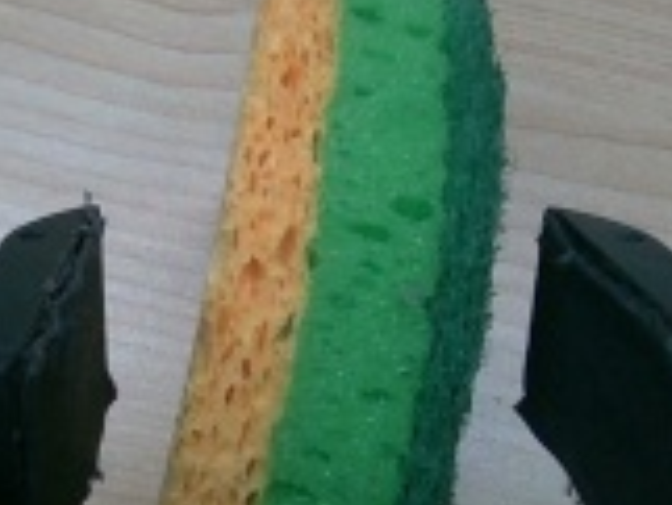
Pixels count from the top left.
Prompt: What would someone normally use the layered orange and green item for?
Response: It is normally used for washing dishes and scrubbing surfaces clean.

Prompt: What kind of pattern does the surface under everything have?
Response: Pale wood grain

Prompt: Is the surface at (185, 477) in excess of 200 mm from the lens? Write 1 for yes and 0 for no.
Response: 0

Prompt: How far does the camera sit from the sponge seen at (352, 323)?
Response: 82 mm

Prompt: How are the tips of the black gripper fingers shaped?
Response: They are blocky and wedge-like, with somewhat ragged inner edges.

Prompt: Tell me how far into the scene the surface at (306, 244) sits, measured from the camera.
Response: 83 mm

